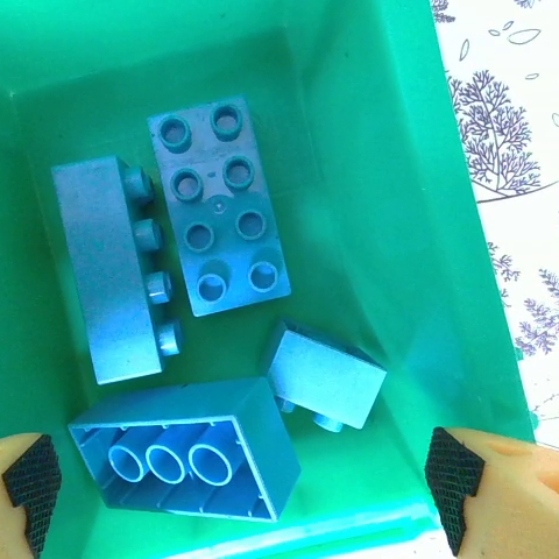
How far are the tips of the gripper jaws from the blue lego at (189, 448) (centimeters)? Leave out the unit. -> 2.6
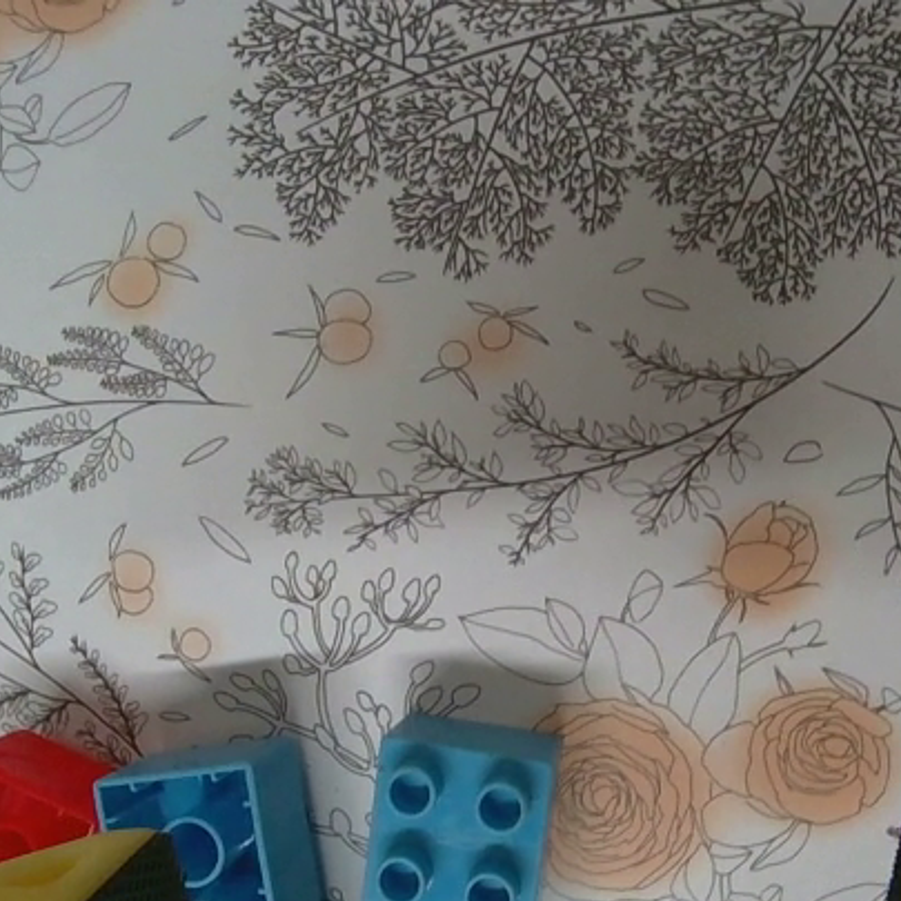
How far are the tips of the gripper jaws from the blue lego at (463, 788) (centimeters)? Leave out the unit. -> 6.2
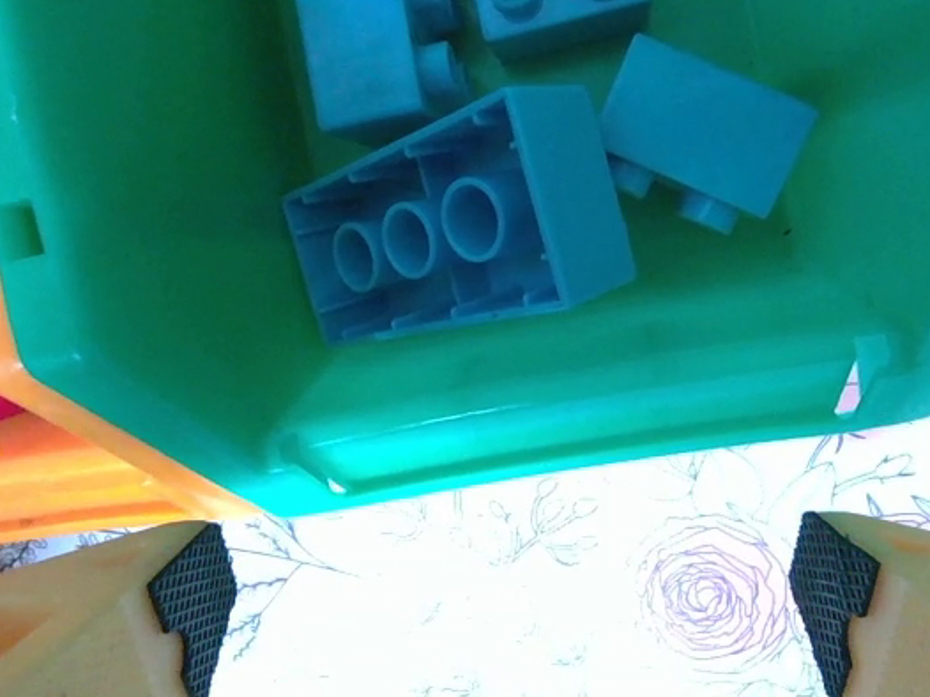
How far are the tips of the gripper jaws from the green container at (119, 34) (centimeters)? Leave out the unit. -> 9.1
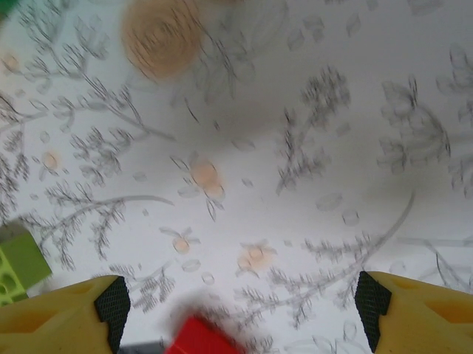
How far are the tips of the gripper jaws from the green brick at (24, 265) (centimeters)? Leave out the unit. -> 15.3
